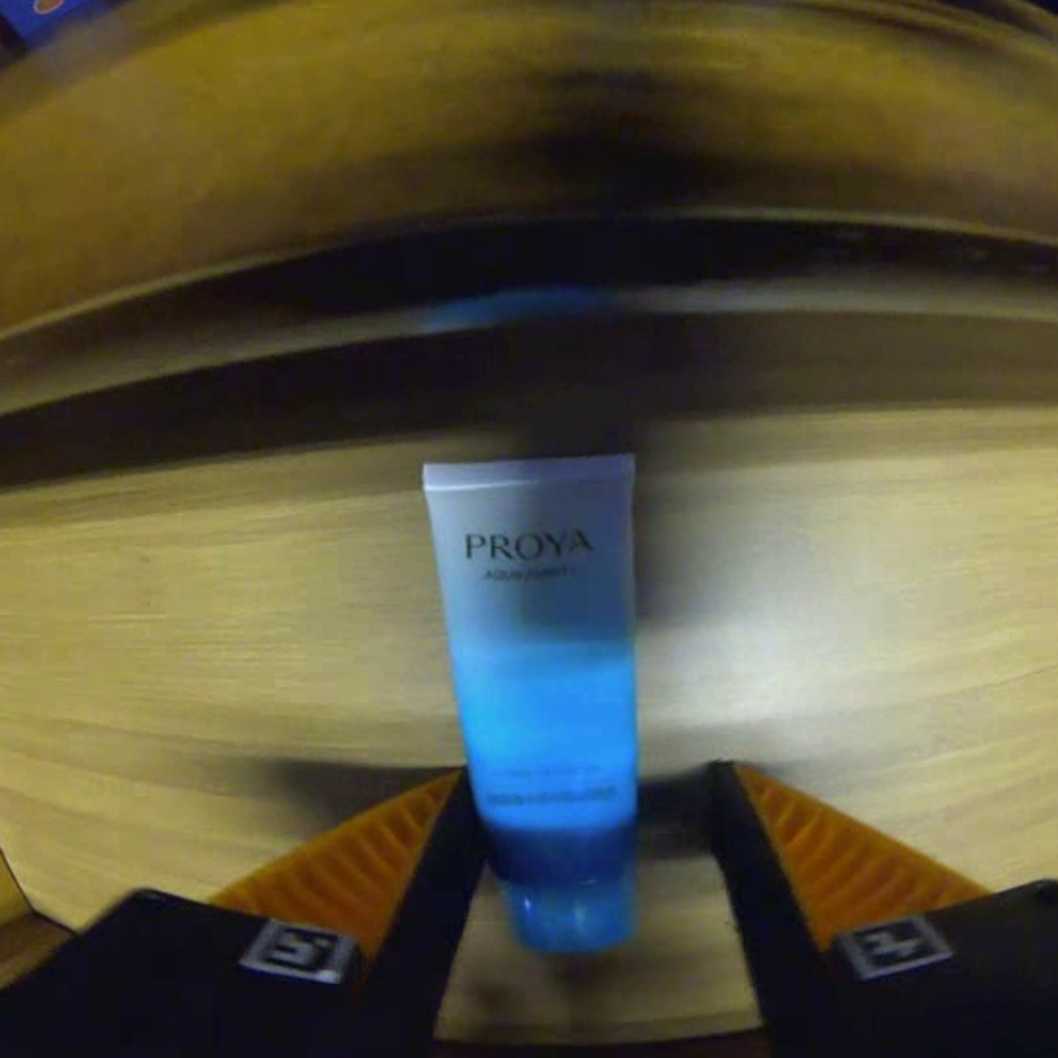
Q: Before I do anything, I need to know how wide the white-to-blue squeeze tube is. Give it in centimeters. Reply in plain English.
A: The white-to-blue squeeze tube measures 3.3 cm across.
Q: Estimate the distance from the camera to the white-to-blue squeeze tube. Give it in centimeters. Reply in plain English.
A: The distance from the camera to the white-to-blue squeeze tube comes out to 10.7 cm.
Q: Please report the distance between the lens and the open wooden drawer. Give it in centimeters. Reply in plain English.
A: Seen from the camera, the open wooden drawer lies at a depth of 14.7 cm.
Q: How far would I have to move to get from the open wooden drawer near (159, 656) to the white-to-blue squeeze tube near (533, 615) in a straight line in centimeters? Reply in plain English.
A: Measured point to point, the open wooden drawer and the white-to-blue squeeze tube are 12.4 cm apart.
